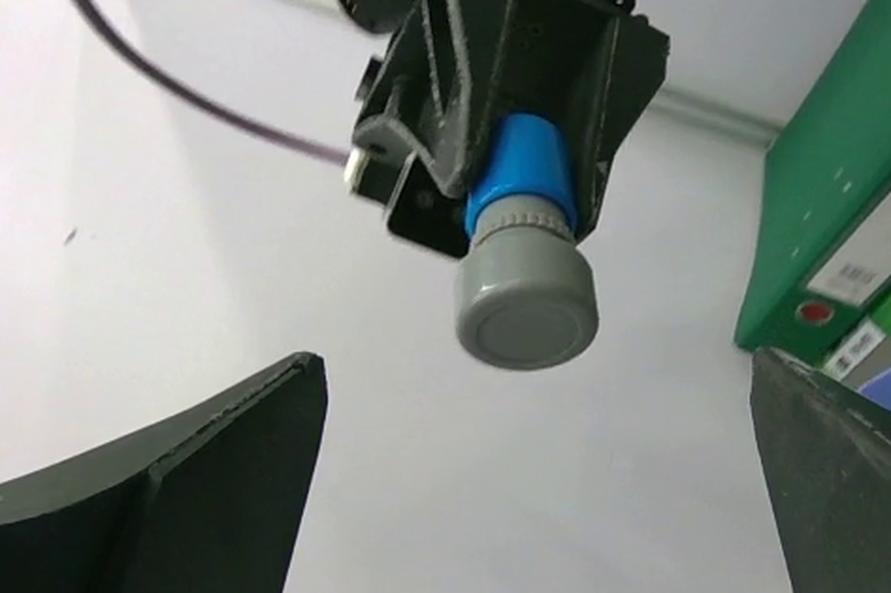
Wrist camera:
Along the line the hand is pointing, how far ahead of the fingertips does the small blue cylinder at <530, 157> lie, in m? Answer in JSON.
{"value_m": 0.059}
